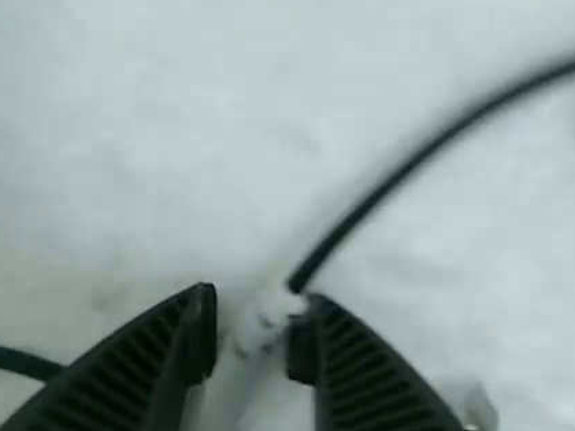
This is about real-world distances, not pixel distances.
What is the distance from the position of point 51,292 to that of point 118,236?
0.081ft

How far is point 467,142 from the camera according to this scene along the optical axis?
123mm

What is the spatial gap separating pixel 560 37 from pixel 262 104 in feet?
0.181

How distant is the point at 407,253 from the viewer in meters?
0.134

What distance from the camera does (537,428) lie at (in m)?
0.143

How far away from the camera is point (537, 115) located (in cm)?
12.0

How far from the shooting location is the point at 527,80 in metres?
0.118

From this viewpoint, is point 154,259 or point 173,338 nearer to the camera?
point 173,338

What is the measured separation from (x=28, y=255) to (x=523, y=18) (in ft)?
0.384

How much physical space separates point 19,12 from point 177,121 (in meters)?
0.039

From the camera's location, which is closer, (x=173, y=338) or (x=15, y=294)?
(x=173, y=338)

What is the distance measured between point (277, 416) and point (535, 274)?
2.65 inches

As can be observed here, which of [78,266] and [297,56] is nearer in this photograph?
[297,56]

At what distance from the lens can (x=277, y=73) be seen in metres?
0.124

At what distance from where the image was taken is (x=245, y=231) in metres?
0.137

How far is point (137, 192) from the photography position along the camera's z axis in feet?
0.447

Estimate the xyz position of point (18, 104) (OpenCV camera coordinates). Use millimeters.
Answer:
(-58, -24, 131)

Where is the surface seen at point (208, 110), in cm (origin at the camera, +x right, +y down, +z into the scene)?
(-1.6, -2.2, 12.8)

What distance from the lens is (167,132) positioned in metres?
0.130

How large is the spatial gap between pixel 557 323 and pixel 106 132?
104 mm

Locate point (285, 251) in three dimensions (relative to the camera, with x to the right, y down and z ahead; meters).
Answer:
(0.000, 0.008, 0.137)
